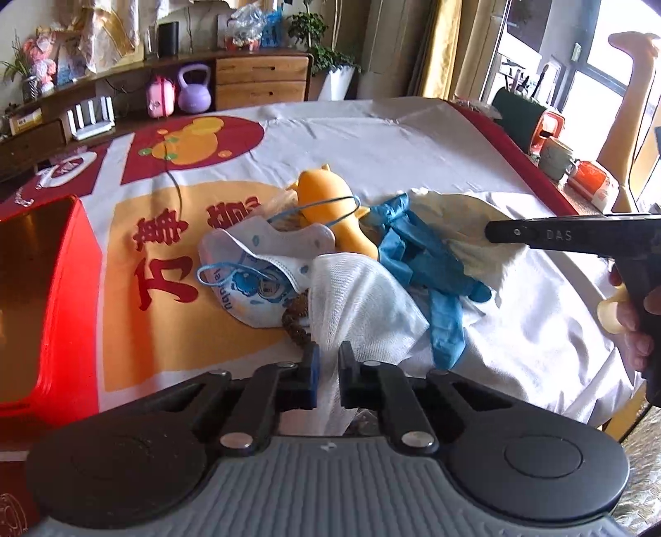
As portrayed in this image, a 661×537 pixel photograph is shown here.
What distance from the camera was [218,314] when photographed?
205 millimetres

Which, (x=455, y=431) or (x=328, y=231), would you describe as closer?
(x=455, y=431)

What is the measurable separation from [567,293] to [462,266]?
0.169 metres

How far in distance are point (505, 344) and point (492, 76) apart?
194.8 cm

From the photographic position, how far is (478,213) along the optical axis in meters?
0.235

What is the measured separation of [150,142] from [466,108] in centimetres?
59.8

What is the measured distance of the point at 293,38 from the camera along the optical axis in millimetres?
1406

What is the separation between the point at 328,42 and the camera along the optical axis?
4.698ft

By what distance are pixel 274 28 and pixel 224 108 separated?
23.80 inches

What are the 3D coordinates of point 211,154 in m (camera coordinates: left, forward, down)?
(0.154, 0.368, -0.161)

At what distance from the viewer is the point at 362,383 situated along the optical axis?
9.6 centimetres

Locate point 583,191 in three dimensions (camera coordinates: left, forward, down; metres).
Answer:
(-0.609, 0.530, -0.202)

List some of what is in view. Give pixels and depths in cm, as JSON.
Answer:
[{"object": "white woven cloth", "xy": [364, 306], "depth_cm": 17.0}]

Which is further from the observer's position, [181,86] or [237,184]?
[181,86]

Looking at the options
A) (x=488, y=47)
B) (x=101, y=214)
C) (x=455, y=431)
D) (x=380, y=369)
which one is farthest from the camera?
(x=488, y=47)

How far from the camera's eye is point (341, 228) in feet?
0.733

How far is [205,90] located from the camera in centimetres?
127.6

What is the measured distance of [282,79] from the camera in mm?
1391
